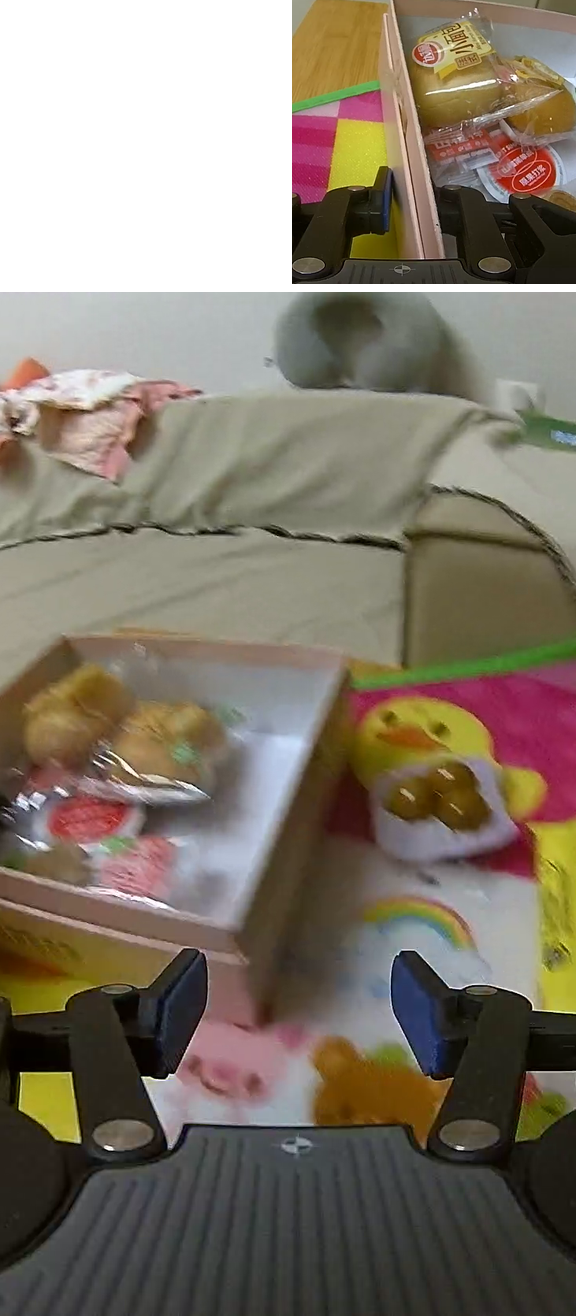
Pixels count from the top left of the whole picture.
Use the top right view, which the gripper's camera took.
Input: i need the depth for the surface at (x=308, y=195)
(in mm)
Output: Roughly 157 millimeters from the viewpoint.
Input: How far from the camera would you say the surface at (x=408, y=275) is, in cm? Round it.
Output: The depth is 6 centimeters.
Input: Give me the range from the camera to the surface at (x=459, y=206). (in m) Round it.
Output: I'd say 0.09 meters.
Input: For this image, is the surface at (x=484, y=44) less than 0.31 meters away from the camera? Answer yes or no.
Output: Yes.
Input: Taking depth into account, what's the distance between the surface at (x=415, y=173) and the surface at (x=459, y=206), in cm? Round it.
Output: Looks like 2 centimeters.
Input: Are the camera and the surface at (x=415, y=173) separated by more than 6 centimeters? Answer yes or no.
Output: Yes.
